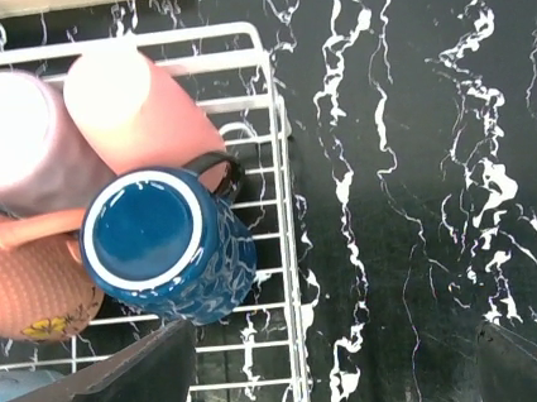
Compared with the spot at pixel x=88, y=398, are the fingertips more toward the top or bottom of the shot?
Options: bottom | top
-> top
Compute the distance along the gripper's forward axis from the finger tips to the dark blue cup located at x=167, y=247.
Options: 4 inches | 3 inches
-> 4 inches
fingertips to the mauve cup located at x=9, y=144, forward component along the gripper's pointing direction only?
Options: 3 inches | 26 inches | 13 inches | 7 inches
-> 7 inches
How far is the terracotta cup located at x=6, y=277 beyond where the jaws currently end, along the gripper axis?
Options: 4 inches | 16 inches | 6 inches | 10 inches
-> 4 inches
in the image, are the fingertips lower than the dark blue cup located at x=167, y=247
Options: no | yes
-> yes
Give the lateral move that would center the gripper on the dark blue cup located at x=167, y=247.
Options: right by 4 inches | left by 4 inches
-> left by 4 inches
